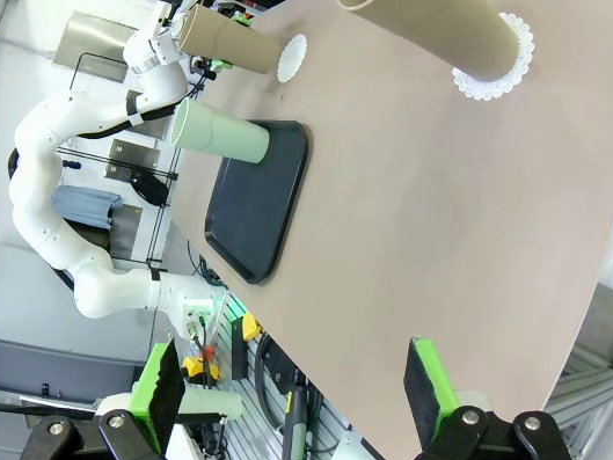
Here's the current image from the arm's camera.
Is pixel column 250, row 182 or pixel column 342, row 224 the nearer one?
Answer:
pixel column 342, row 224
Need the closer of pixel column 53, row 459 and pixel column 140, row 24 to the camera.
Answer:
pixel column 53, row 459
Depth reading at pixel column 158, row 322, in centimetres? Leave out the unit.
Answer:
469.6
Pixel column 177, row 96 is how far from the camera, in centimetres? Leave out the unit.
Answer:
86.0
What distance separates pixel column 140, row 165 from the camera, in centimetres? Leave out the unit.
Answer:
418.8
